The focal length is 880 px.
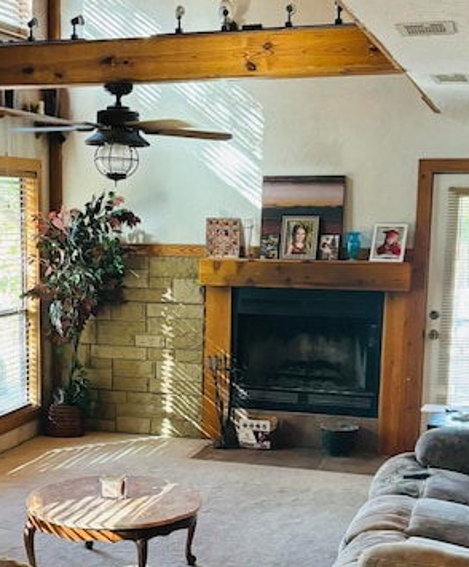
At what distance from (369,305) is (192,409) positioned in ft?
5.22

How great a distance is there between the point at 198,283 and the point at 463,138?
7.11 ft

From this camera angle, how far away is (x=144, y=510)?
3.98 m

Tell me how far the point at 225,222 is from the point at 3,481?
8.08 feet

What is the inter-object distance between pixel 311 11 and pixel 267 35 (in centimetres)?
211

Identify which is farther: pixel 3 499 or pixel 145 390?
pixel 145 390

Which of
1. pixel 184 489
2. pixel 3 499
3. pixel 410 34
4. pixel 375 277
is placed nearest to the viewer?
pixel 410 34

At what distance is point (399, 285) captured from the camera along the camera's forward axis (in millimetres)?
6277

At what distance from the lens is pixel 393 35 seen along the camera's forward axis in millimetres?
3478

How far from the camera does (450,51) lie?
3.80 m

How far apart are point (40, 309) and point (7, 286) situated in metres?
0.46

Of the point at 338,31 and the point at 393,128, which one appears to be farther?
the point at 393,128

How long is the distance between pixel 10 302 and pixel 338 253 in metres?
2.47

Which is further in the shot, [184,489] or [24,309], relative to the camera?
[24,309]

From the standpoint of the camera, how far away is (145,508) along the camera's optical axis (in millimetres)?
4003

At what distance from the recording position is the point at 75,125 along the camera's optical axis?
457 centimetres

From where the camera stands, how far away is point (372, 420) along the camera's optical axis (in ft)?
21.4

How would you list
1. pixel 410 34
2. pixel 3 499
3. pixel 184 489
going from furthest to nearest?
1. pixel 3 499
2. pixel 184 489
3. pixel 410 34

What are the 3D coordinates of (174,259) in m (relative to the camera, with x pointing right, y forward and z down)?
(-0.47, 6.79, -0.18)

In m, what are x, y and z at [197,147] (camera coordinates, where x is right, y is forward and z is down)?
(-0.29, 6.70, -1.03)

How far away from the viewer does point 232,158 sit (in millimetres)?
6655

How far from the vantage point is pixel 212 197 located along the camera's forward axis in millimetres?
6722

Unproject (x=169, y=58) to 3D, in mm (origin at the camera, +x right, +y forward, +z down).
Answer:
(-343, 4622, -1179)
